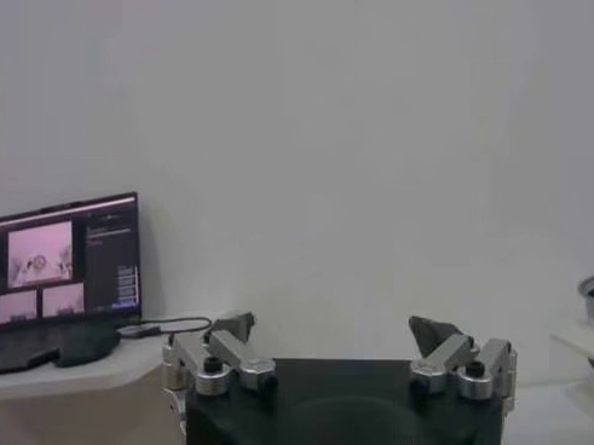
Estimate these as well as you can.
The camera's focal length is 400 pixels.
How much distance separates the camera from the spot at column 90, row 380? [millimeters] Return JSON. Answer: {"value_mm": 450}
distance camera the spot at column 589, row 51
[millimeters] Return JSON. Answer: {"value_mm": 671}
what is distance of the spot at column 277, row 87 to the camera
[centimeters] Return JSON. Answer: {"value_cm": 80.9}
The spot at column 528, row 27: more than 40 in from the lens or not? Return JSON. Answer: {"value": false}
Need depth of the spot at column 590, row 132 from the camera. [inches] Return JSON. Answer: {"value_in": 26.1}
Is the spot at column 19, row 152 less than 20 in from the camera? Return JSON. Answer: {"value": false}
